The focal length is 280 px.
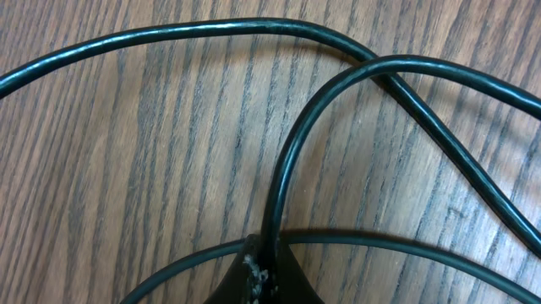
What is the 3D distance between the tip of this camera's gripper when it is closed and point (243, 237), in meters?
0.011

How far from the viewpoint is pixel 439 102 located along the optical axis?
9.2cm

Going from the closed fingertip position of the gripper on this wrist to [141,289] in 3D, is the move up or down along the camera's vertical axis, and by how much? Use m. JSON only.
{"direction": "down", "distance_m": 0.019}

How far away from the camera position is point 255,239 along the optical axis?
0.292 feet

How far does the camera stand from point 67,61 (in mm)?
85

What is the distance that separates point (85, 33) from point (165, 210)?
84 millimetres

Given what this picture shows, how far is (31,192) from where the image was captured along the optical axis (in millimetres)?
117

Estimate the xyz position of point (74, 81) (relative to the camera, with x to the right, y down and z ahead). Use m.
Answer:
(-0.084, -0.030, 0.116)

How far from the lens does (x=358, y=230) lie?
94mm

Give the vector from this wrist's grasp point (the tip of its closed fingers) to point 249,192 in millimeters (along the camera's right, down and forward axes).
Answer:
(-7, -19, 6)

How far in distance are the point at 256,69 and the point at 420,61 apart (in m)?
0.055

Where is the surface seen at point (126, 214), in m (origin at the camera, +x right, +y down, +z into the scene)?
(-0.058, 0.025, 0.109)

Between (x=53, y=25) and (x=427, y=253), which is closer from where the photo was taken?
(x=427, y=253)

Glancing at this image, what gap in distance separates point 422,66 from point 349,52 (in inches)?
0.93

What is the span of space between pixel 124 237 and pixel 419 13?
138 millimetres

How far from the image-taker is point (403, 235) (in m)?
0.092

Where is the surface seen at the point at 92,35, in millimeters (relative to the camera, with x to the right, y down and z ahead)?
(-76, -50, 116)

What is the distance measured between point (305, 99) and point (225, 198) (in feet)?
0.154

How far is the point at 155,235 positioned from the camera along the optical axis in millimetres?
106

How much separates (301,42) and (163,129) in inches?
2.46

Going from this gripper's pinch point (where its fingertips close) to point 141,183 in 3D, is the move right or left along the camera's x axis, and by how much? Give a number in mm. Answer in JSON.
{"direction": "left", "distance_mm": 50}

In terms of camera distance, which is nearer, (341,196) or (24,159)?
(341,196)

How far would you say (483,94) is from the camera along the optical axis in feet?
0.294

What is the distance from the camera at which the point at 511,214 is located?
84 millimetres

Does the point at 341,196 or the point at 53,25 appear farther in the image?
the point at 53,25
